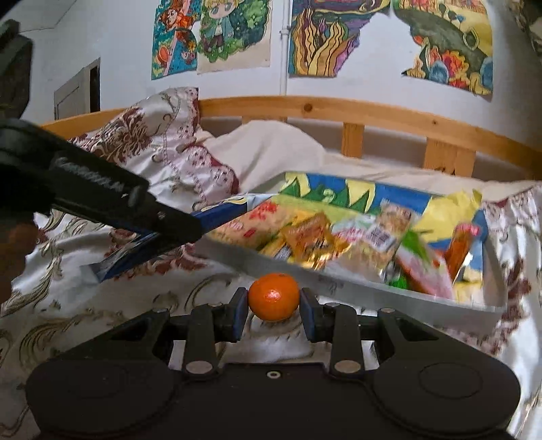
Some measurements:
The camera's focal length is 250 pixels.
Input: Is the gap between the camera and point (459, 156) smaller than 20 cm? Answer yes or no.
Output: No.
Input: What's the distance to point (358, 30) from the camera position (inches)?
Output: Around 17.3 in.
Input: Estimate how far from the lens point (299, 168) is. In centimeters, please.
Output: Around 48.4 cm.
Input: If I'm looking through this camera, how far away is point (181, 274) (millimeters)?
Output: Around 275 mm.
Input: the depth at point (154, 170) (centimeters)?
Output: Around 45.2 cm.
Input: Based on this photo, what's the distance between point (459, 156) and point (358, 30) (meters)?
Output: Around 0.379 m.
